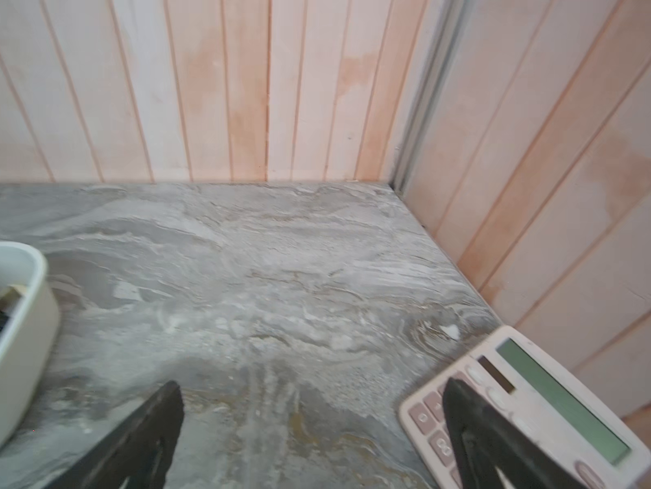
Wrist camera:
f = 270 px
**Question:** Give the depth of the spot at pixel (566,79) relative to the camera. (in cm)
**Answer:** 30.5 cm

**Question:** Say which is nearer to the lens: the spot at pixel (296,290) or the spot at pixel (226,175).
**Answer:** the spot at pixel (296,290)

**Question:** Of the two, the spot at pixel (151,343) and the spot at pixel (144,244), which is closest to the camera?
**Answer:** the spot at pixel (151,343)

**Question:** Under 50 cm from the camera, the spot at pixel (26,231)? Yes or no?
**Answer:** yes

